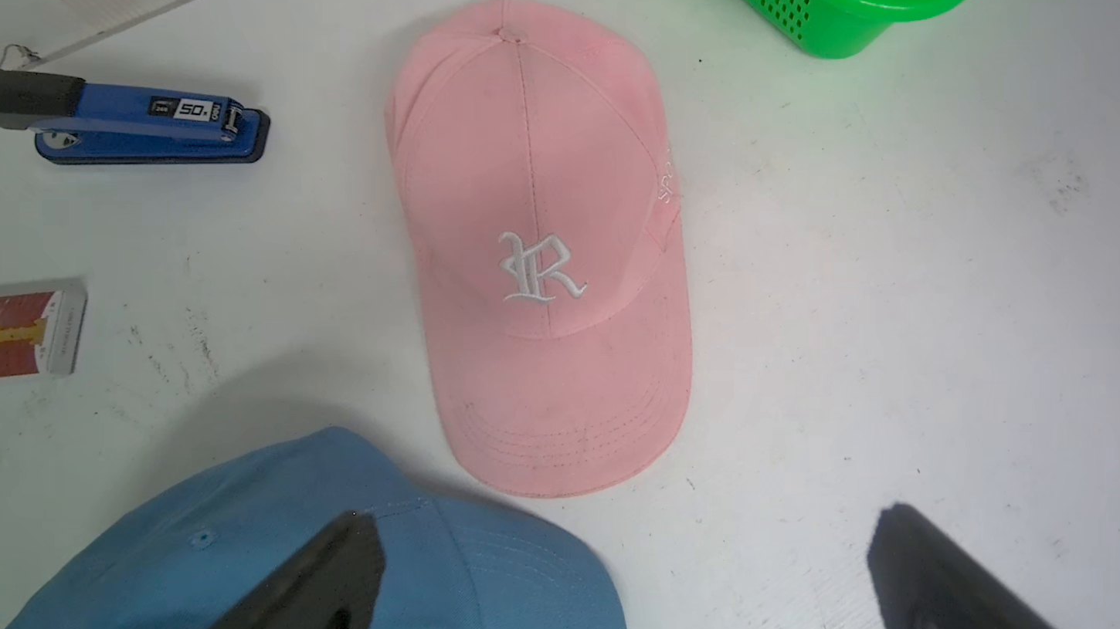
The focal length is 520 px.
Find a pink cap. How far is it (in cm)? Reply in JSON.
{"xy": [537, 229], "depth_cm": 25.1}
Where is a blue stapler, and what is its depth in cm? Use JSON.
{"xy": [129, 121], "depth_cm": 32.7}
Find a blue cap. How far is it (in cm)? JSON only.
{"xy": [520, 583], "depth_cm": 26.7}
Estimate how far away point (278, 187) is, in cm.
36.0
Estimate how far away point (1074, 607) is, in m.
0.287
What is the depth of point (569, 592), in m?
0.273
